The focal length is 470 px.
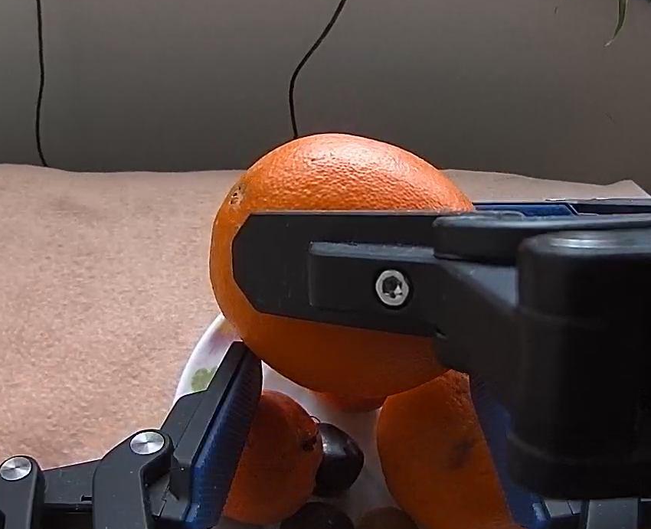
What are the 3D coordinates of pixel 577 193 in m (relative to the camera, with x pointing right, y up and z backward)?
(0.212, 0.058, -0.354)

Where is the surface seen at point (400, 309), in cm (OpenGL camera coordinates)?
(1.1, -0.7, -6.7)

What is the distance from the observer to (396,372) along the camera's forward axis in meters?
0.101

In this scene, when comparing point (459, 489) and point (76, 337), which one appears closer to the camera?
point (459, 489)

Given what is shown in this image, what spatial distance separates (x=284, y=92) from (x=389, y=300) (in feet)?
1.186

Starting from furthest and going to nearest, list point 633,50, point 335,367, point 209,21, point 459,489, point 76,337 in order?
point 633,50 > point 209,21 > point 76,337 > point 459,489 > point 335,367

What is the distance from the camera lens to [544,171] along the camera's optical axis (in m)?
0.545

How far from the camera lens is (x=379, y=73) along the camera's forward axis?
1.308ft

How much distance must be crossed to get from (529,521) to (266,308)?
6.2 cm

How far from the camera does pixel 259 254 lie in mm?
89

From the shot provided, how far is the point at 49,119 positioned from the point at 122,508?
15.51 inches

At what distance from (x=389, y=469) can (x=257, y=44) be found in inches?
13.15

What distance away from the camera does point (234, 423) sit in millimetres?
97

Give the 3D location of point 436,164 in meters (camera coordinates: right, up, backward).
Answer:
(0.119, 0.108, -0.491)

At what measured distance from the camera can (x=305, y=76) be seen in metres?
0.384

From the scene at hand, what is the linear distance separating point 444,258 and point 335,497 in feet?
0.401

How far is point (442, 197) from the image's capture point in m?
0.107

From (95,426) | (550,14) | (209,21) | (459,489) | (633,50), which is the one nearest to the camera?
(459,489)

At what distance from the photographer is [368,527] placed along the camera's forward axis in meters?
0.136

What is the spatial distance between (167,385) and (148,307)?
0.041m

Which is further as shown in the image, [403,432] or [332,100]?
[332,100]

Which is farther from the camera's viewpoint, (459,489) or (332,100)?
(332,100)

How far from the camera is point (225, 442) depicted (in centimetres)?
9.1
